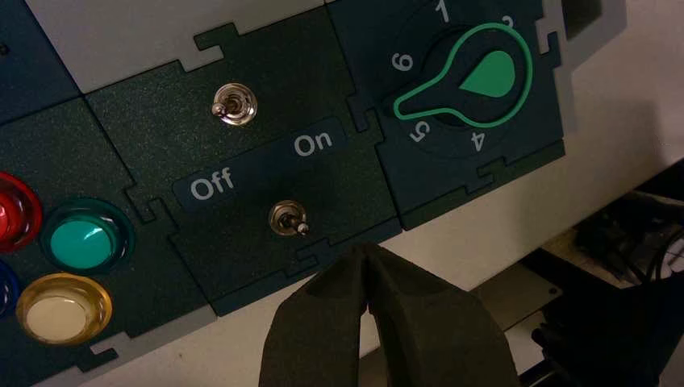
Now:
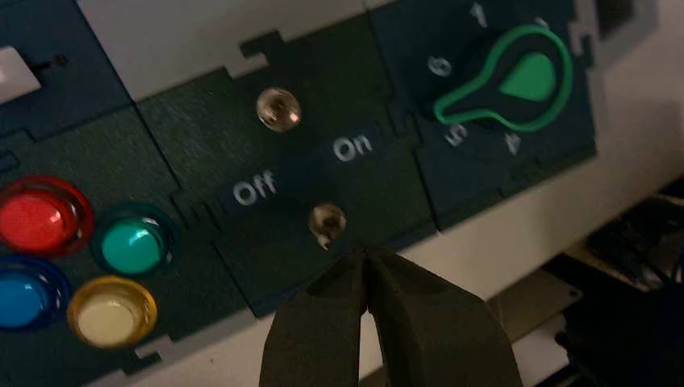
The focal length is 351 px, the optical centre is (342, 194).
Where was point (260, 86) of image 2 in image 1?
[214, 79]
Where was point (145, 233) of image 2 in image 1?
[97, 229]
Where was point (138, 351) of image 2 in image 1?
[93, 347]
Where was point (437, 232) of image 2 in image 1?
[401, 230]
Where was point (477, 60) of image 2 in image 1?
[439, 55]
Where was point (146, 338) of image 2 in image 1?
[100, 334]
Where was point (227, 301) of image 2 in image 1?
[186, 297]
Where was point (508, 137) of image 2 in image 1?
[474, 134]
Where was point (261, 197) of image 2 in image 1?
[218, 192]
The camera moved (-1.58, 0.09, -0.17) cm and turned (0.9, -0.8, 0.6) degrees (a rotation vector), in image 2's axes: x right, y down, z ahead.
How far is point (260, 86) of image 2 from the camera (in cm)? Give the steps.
In image 1: (214, 79)
Lens distortion: small
With the camera's turn undone = (214, 79) rotated by (-0.9, 0.8, -0.6) degrees = (219, 87)
Parallax in x = 219 − 260 = -41 px
Pixels from centre = 219 − 342 = -123 px
Depth = (focal length × move right − pixels from centre × move ahead) / parallax = (351 × (-1.58) − (-123) × (-0.17)) / (-41) = (-554.58 − 20.91) / (-41) = -575.49 / (-41) = 14.0 cm
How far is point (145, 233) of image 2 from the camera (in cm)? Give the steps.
In image 1: (97, 229)
Lens distortion: small
With the camera's turn undone = (97, 229) rotated by (-0.9, 0.8, -0.6) degrees = (104, 237)
Parallax in x = 104 − 145 = -41 px
Pixels from centre = 104 − 342 = -238 px
Depth = (focal length × move right − pixels from centre × move ahead) / parallax = (351 × (-1.58) − (-238) × (-0.17)) / (-41) = (-554.58 − 40.46) / (-41) = -595.04 / (-41) = 14.5 cm
